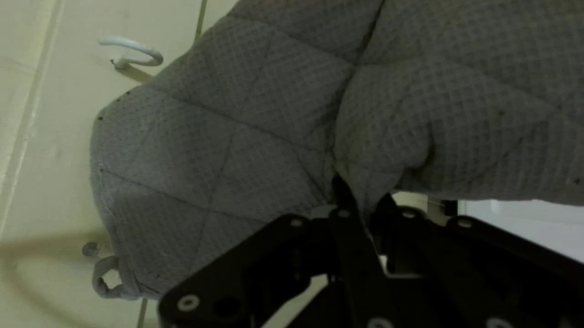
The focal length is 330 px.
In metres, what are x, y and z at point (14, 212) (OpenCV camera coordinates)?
(-0.172, 0.029, 0.207)

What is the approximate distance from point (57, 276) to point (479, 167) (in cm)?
25.2

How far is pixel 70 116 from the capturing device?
0.225 metres

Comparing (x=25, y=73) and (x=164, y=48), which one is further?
(x=164, y=48)

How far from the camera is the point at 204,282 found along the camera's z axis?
9.1cm

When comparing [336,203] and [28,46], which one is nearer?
[336,203]

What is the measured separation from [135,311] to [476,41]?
26.9cm

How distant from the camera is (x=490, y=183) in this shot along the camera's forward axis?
127 mm

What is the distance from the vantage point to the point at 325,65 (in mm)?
149

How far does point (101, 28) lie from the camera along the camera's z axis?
0.239 metres

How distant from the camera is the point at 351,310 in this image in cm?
7.4

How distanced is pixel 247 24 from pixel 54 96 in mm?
157

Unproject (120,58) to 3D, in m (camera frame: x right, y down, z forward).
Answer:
(-0.123, -0.075, 0.236)

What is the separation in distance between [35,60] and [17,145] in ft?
0.186

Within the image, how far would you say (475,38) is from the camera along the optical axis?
118 mm

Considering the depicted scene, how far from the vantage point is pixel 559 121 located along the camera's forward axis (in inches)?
4.39

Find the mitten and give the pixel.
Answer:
[218, 150]

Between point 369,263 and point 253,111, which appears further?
point 253,111
